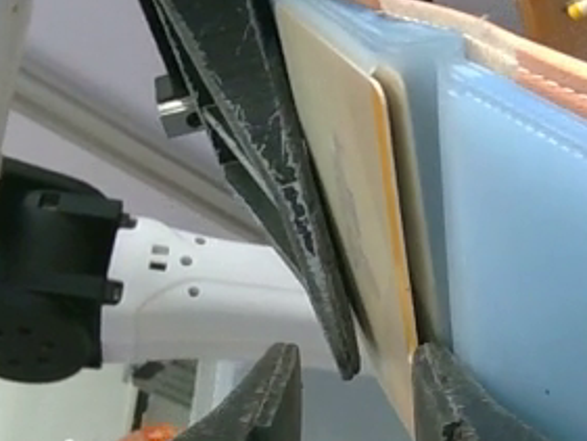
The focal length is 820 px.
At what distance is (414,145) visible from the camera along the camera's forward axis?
0.13 meters

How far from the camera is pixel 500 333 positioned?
12.2 centimetres

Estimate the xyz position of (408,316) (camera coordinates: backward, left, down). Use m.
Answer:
(-0.148, -0.021, 0.018)

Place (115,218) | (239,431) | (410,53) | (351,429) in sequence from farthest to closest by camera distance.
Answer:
(351,429) → (115,218) → (410,53) → (239,431)

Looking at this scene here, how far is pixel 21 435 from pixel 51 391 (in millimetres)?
167

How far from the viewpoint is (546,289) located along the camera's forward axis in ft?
0.36

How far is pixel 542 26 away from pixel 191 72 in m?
0.34

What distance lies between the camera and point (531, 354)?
0.380 feet

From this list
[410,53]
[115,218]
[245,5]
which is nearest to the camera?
[410,53]

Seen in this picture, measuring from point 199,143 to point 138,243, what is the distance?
1.120 ft

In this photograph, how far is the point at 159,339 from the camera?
1.368 feet

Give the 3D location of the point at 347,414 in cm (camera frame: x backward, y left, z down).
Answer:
(-74.2, -5.0, 17.8)

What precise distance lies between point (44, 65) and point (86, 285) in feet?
1.15

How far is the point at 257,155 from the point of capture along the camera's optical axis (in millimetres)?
175

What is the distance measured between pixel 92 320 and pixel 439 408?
1.047 ft

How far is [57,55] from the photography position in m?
0.69

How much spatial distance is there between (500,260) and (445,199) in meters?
0.01

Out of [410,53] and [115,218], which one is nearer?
[410,53]

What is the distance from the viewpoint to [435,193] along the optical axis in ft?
0.42

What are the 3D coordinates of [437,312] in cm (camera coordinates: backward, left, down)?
(-13.8, -2.5, 1.6)

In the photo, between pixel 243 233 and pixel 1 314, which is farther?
pixel 243 233

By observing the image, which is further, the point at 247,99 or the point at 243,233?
the point at 243,233

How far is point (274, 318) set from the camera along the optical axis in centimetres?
42.1
